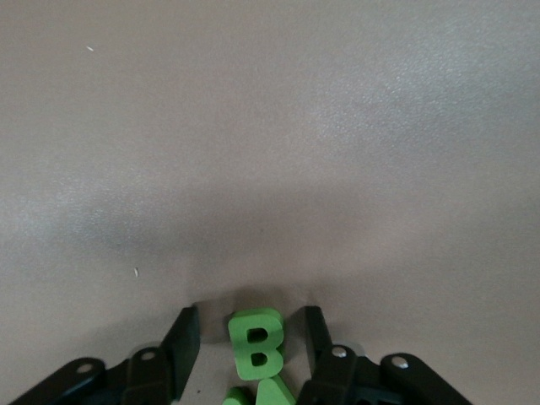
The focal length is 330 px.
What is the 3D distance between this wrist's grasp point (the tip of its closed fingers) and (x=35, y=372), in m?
0.115

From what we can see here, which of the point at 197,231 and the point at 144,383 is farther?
the point at 197,231

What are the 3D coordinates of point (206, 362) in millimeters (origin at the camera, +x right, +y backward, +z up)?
(-33, -161, -79)

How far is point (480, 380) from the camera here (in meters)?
0.153

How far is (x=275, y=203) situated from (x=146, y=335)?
93 mm

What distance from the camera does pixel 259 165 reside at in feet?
0.489

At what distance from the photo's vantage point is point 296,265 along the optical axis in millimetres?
153

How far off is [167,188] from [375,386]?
0.380 ft

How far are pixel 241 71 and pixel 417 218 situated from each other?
0.337 ft

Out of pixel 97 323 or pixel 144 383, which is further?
pixel 97 323

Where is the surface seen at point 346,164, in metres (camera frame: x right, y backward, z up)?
(0.033, -0.147, 0.017)

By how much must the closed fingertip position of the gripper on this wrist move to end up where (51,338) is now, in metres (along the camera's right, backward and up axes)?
(-0.102, -0.002, -0.009)

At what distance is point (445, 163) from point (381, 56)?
0.055 m

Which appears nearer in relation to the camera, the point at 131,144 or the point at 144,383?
the point at 144,383

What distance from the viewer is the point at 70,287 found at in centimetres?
16.2

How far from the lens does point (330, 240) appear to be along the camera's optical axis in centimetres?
15.1

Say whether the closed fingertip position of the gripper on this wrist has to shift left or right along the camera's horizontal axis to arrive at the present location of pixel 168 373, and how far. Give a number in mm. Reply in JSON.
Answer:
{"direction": "left", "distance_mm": 24}

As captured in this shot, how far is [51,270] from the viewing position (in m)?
0.161

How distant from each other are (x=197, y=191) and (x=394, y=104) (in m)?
0.097

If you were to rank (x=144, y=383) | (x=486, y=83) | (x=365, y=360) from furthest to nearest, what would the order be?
(x=486, y=83) > (x=365, y=360) > (x=144, y=383)

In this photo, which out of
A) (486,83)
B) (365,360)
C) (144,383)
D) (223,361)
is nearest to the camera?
(144,383)

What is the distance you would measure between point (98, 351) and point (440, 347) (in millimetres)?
168

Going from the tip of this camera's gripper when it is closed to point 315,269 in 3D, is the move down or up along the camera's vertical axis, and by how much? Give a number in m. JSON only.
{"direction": "up", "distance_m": 0.029}

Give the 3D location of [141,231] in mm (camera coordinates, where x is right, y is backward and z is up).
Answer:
(-63, -156, -13)

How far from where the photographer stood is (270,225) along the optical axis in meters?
0.152

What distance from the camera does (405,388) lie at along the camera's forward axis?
94mm

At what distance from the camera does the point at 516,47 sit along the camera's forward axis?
0.137 meters
